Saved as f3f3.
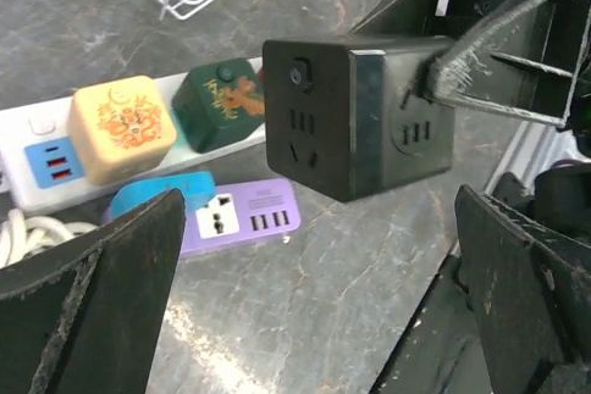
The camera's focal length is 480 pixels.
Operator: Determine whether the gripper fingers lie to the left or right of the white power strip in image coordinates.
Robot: right
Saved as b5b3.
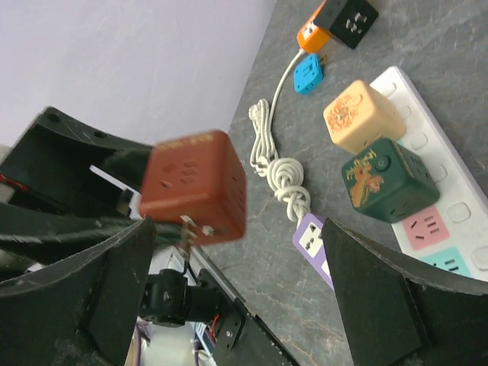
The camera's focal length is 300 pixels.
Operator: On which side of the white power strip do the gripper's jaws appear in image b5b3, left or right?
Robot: left
